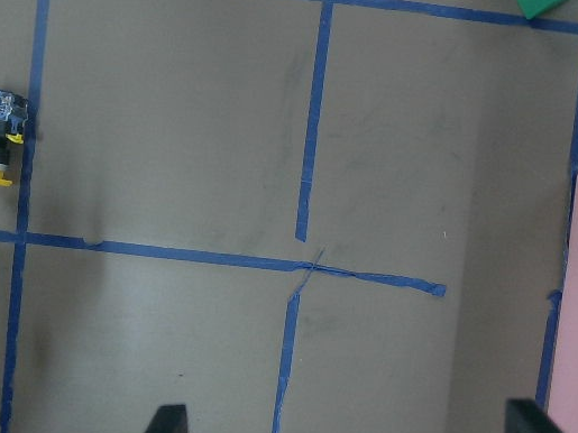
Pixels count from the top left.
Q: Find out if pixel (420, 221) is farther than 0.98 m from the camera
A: nope
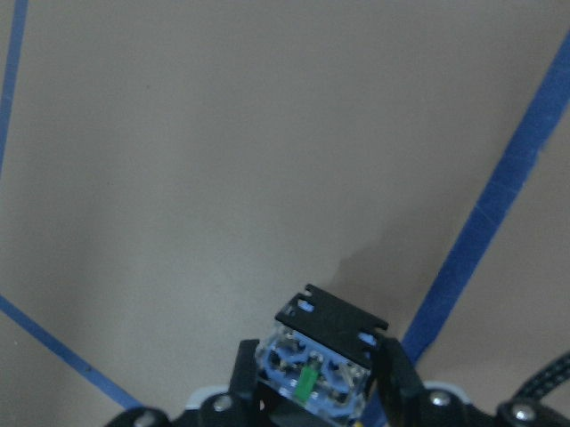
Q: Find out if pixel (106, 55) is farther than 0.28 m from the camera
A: nope
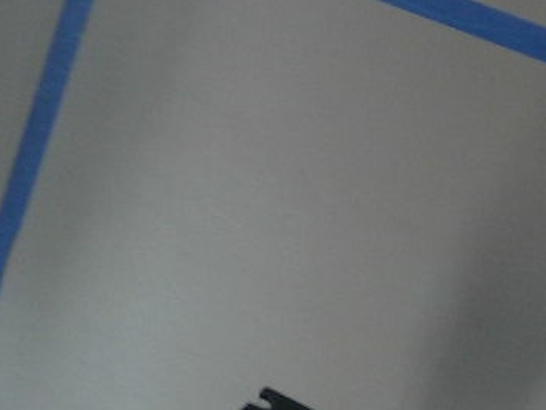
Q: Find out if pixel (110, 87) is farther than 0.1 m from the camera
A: yep
